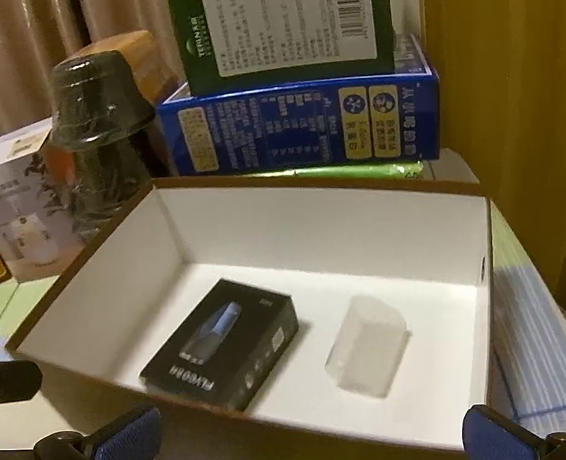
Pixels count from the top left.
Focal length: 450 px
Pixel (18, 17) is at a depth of 1.22 metres.
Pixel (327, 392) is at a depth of 0.36 metres.
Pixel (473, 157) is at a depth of 0.68 metres.
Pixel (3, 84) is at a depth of 1.32 metres.
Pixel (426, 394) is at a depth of 0.34 metres.
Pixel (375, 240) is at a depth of 0.43 metres.
